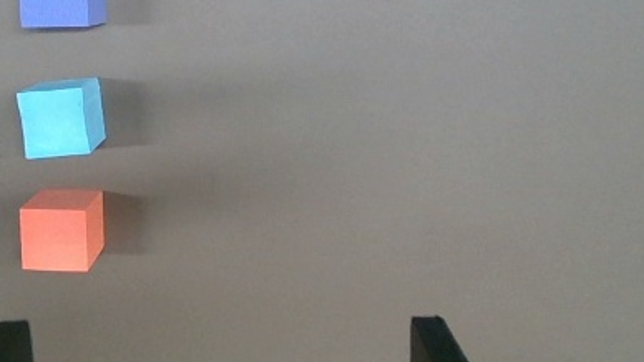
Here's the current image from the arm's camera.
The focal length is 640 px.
Question: how wide the orange block near (63, 221) is? I need it in cm. Return JSON.
Answer: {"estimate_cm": 7.6}

Question: How far is the orange block near (63, 221) from where the picture was taken? I need it in cm. Return JSON.
Answer: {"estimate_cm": 59.2}

